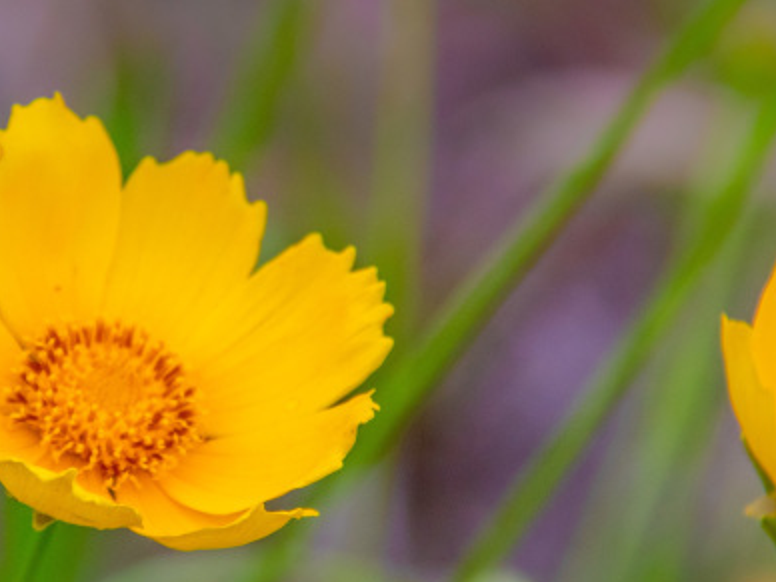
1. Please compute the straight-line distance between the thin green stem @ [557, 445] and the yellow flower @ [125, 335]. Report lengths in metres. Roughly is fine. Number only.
0.07
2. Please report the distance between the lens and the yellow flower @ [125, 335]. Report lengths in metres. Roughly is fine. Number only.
0.18
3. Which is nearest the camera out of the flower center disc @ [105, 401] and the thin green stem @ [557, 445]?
flower center disc
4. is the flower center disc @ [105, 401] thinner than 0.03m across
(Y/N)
Y
